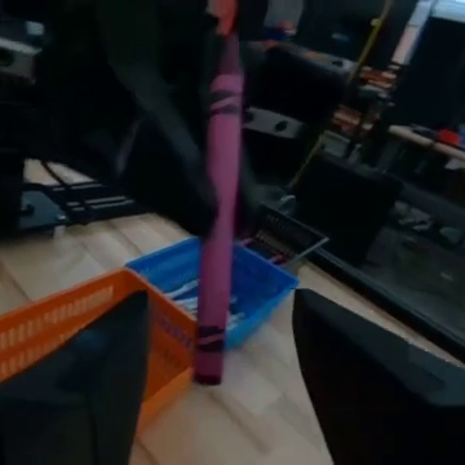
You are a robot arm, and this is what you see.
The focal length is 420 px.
Euclidean distance to the crayon at column 217, row 269 from fingertips: 0.01 m
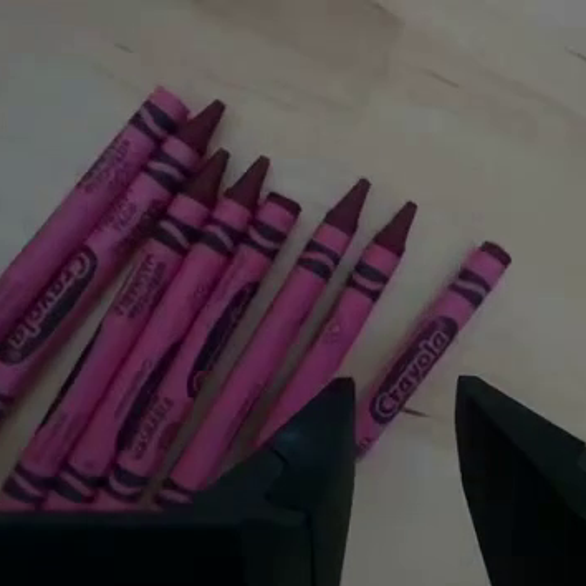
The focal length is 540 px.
Euclidean distance to the loose pink crayons at column 207, row 338 from fingertips: 0.05 m
